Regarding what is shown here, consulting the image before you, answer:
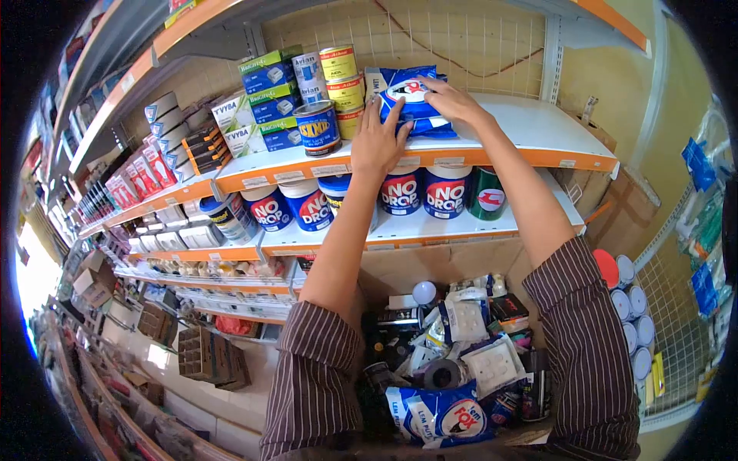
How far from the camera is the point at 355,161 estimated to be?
33.3 cm

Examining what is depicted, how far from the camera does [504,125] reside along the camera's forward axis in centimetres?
84.2

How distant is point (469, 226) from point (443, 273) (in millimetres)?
142

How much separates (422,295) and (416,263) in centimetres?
11.3

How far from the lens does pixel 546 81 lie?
19.84 inches

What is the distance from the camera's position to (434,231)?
53.3 cm

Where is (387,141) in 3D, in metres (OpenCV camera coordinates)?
(0.011, -0.132, 0.327)

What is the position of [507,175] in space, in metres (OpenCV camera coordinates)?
(0.145, -0.065, 0.236)

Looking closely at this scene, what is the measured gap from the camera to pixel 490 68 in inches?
20.81

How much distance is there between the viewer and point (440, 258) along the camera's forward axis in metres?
0.54

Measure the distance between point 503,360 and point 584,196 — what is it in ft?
4.13

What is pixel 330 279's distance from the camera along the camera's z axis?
0.23 m

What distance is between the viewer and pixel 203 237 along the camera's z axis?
55.3 cm

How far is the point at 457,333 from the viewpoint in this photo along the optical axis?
0.49 meters

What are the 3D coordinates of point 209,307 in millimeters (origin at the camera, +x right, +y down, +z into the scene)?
(-1043, 461, 1122)

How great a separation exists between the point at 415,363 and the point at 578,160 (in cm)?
76.5
